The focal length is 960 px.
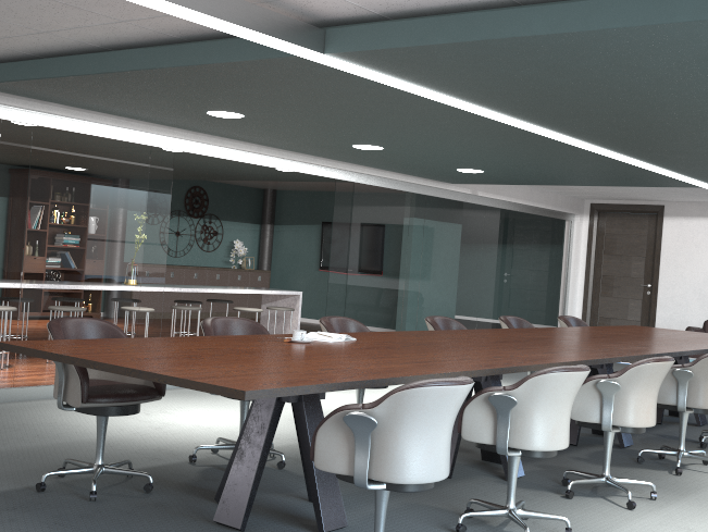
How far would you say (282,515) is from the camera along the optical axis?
4.22 m

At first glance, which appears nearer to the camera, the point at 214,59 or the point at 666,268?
the point at 214,59

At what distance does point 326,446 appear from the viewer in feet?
10.9

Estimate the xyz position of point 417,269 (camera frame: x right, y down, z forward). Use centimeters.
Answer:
(68, 3, 1032)

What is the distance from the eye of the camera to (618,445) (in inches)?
260

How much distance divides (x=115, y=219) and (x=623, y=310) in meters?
8.02

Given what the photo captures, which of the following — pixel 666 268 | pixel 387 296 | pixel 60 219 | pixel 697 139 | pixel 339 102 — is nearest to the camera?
pixel 339 102

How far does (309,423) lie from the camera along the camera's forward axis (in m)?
4.06

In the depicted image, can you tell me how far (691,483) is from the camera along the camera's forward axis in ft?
18.1

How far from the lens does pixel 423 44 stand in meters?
3.95

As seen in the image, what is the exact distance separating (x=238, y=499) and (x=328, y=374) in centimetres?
79

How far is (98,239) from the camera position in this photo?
703 centimetres

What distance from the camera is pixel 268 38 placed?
3984mm

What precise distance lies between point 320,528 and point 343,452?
797mm

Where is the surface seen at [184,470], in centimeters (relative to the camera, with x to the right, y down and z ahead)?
(-86, 104, 492)

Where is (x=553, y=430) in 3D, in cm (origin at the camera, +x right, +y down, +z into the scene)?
(83, 68, 402)

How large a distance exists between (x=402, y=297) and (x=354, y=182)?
147cm

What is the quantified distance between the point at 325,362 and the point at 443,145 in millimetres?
3586

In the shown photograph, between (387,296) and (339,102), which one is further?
(387,296)

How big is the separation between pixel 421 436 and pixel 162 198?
472 centimetres

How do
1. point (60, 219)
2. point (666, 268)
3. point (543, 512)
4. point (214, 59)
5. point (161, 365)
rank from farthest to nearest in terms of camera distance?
point (666, 268), point (60, 219), point (214, 59), point (543, 512), point (161, 365)

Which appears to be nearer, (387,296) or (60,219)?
(60,219)

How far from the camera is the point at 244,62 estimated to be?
4.60m
